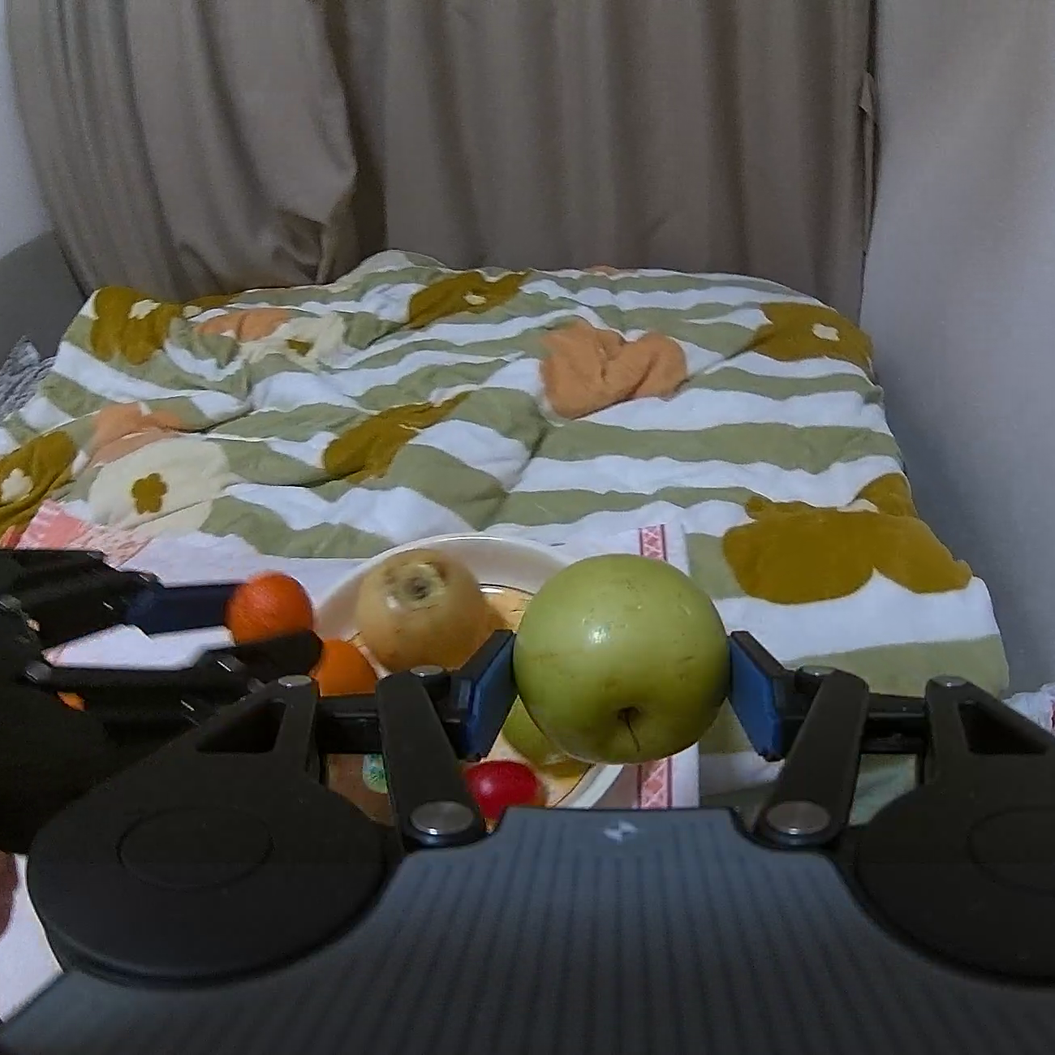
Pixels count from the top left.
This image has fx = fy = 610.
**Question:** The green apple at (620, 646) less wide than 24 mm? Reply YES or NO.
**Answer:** NO

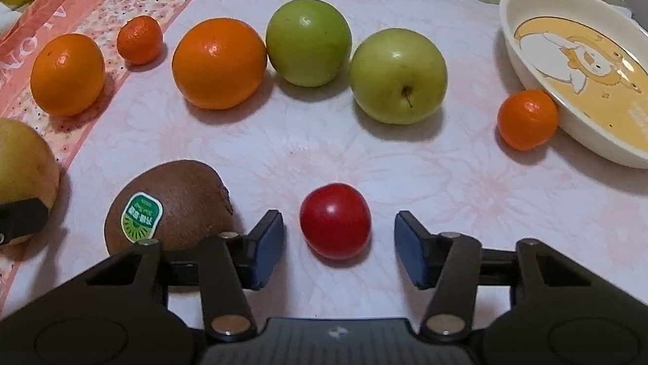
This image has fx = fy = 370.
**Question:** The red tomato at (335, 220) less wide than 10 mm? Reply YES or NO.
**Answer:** NO

